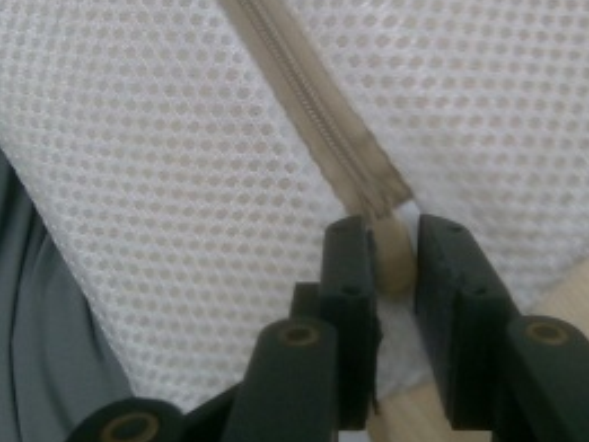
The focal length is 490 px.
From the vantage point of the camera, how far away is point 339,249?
0.086m

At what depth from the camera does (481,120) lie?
0.357 feet

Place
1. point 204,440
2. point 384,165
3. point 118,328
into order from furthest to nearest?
1. point 118,328
2. point 384,165
3. point 204,440

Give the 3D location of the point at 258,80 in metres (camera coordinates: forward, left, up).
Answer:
(0.112, 0.008, 0.032)

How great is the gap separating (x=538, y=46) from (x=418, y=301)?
0.067 meters

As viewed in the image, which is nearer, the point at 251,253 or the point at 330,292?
the point at 330,292

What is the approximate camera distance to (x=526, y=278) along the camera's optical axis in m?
0.105

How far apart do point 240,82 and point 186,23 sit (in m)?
0.022

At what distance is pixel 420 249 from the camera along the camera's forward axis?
9.2 centimetres

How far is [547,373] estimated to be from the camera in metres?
0.057

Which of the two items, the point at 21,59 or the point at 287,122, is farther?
the point at 21,59

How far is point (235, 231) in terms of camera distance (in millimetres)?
109

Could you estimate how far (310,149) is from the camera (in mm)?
106

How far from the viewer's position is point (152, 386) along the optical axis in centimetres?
12.1

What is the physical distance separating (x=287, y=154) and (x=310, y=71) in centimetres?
2.2

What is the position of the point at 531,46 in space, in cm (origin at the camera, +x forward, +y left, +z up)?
(10.9, -5.6, 4.1)

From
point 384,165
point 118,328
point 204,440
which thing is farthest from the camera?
point 118,328

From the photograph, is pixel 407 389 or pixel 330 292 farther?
pixel 407 389

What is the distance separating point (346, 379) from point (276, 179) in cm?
4.7

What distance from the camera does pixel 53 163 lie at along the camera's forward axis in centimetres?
13.7

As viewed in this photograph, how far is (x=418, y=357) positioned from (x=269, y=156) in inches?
2.09

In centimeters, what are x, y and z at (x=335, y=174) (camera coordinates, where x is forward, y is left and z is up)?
(10.3, -0.9, 1.0)

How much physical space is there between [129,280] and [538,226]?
0.099 meters
